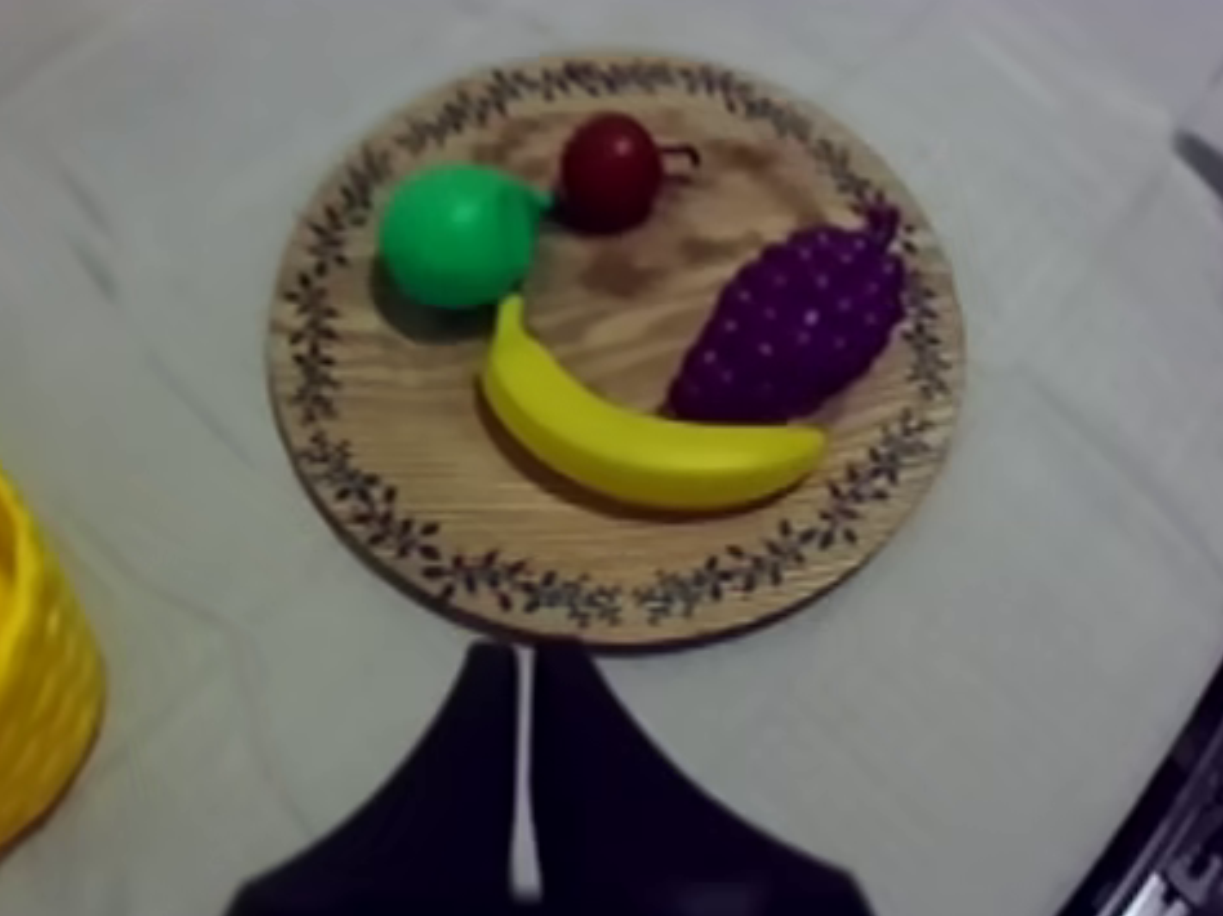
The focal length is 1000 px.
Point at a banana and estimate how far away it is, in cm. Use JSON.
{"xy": [664, 463], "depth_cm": 38.9}
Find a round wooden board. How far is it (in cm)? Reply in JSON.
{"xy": [537, 561], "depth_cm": 40.8}
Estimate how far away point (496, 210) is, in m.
0.423
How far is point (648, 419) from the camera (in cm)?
40.0
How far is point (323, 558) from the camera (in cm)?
42.4
